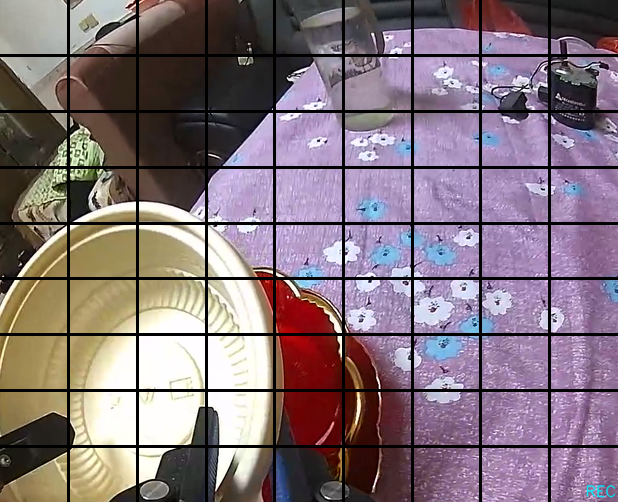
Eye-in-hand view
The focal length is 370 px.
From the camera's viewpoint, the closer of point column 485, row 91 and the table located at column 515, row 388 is the table located at column 515, row 388.
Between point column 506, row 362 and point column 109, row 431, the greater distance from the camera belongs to point column 506, row 362.
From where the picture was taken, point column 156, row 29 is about 1.15 metres away.
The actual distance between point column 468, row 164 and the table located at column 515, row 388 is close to 0.20 metres.
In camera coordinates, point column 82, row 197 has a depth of 1.55 metres.
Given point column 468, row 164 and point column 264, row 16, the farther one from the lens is point column 264, row 16.
